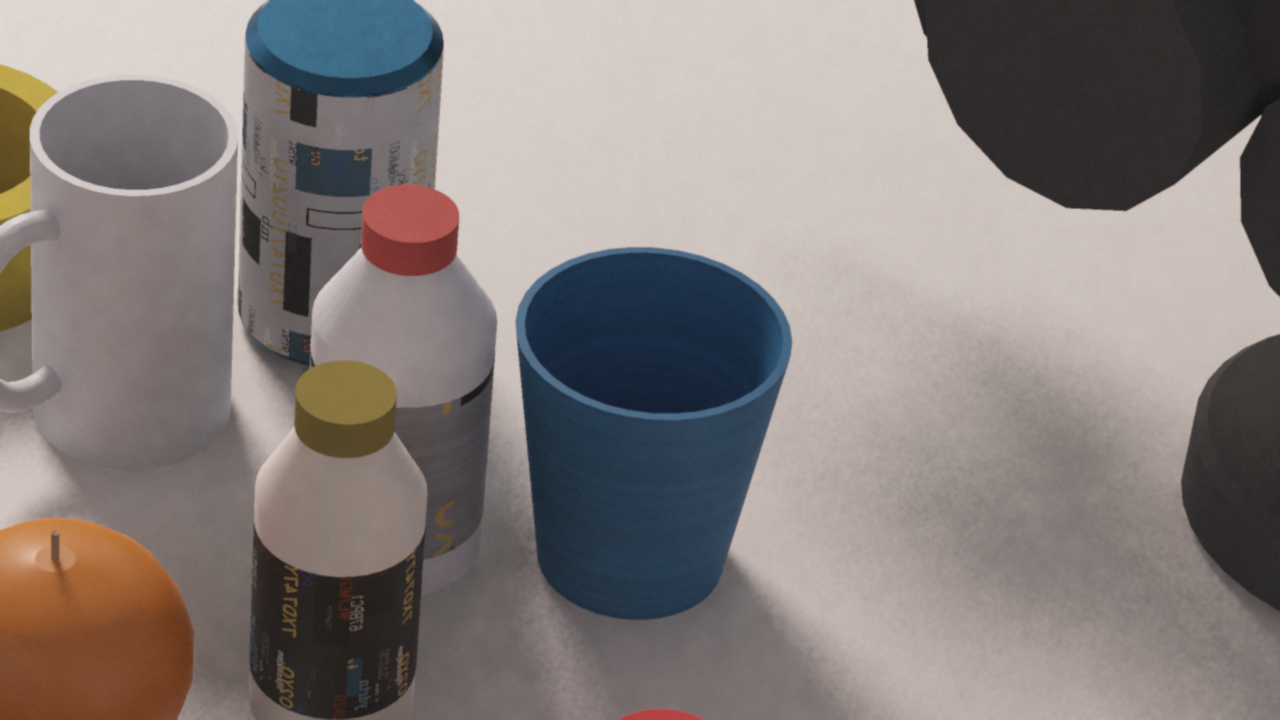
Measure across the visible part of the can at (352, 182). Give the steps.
Physical span ≈ 6.5 cm
Opposite edges: (241, 179), (434, 185)
Span in the image = √((434 − 241)² + (185 − 179)²) = 193 px
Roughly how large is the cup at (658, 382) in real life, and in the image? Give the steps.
Physical span ≈ 11.9 cm
Opposite edges: (645, 247), (680, 612)
Span in the image = √((680 − 645)² + (612 − 247)²) = 367 px
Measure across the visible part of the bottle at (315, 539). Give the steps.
Physical span ≈ 5.1 cm
Opposite edges: (253, 538), (423, 543)
Span in the image = √((423 − 253)² + (543 − 538)²) = 170 px
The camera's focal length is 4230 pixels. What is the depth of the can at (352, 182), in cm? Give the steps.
Distance from the camera = focal length × physical span ÷ span in the image = 4230 × 6.5 ÷ 193 = 142.5 cm
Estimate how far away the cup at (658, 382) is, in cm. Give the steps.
Distance from the camera = focal length × physical span ÷ span in the image = 4230 × 11.9 ÷ 367 = 137.2 cm
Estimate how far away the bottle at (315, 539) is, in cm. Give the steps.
Distance from the camera = focal length × physical span ÷ span in the image = 4230 × 5.1 ÷ 170 = 126.9 cm
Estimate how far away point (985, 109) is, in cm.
134.4
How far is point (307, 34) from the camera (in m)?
1.40
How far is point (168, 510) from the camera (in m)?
1.39
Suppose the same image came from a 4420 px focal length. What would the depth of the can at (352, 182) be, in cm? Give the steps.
Distance from the camera = focal length × physical span ÷ span in the image = 4420 × 6.5 ÷ 193 = 148.9 cm
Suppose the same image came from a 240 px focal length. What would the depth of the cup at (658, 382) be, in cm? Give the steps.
Distance from the camera = focal length × physical span ÷ span in the image = 240 × 11.9 ÷ 367 = 7.8 cm
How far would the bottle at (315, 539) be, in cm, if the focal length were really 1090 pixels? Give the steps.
Distance from the camera = focal length × physical span ÷ span in the image = 1090 × 5.1 ÷ 170 = 32.7 cm
